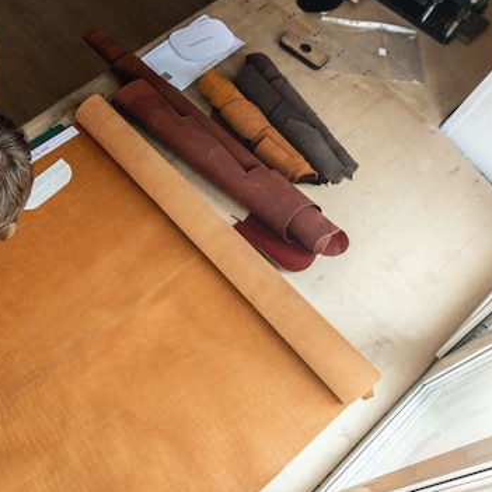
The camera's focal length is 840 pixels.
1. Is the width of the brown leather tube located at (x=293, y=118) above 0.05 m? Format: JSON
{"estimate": true}
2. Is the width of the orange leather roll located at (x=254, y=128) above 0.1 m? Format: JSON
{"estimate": false}
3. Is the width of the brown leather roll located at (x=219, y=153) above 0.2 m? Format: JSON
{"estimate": false}
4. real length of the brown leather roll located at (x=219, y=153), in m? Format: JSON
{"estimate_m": 0.79}
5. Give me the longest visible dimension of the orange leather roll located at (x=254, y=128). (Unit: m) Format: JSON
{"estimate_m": 0.37}
